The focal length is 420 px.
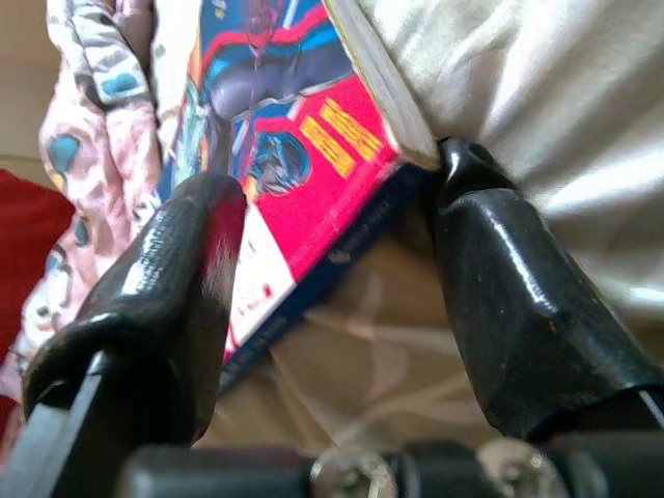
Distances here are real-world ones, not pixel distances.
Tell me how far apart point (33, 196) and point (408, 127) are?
1.04m

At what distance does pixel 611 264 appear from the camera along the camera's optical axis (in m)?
0.07

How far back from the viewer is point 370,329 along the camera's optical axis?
109 mm

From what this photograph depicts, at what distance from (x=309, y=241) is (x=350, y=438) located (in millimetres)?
67

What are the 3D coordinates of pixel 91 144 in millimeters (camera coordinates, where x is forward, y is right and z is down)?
(385, -221, -93)

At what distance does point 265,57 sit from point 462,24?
7.7cm

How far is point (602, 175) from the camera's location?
0.229 feet

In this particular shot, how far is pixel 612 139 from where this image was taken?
69mm

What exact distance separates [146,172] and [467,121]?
1.055ft

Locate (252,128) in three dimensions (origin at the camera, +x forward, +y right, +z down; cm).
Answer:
(14.6, -2.7, -4.1)

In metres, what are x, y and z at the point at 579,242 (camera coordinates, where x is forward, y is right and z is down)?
(0.073, 0.045, 0.000)

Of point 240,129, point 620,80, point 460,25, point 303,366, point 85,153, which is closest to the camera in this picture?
point 620,80

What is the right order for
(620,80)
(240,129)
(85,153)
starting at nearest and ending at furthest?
(620,80), (240,129), (85,153)

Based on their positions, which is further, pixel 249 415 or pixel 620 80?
pixel 249 415

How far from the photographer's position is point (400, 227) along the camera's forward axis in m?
0.10

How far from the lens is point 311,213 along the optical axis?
0.11 metres

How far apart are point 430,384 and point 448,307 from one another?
0.107ft

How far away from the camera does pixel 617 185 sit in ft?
0.22

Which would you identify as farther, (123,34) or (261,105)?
(123,34)

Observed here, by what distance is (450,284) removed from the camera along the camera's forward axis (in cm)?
8.1

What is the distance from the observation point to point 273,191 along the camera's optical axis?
0.13 metres

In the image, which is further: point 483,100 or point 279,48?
point 279,48
